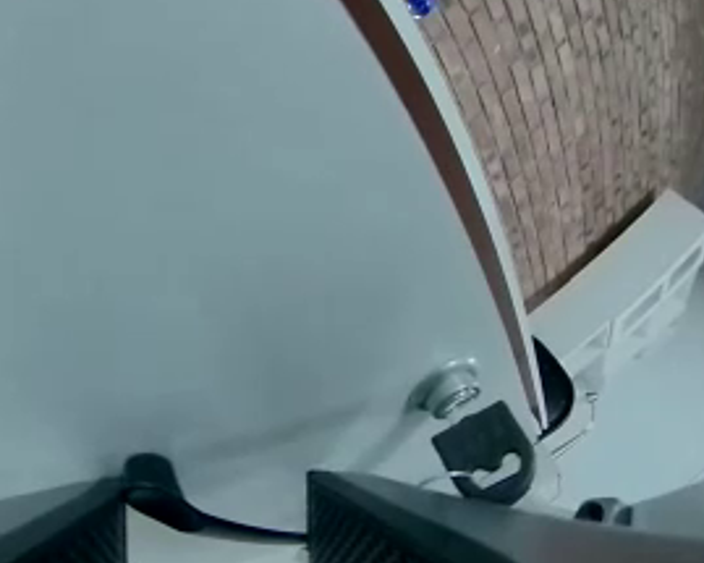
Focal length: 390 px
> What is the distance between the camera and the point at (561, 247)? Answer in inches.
I'd say 66.7 in.
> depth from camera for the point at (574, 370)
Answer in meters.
That's 1.820 m.
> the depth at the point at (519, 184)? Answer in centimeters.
The point at (519, 184) sits about 132.5 cm away.
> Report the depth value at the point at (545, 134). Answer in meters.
Its depth is about 1.240 m.
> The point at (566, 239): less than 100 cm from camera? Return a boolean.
False
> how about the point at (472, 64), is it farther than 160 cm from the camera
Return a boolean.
False
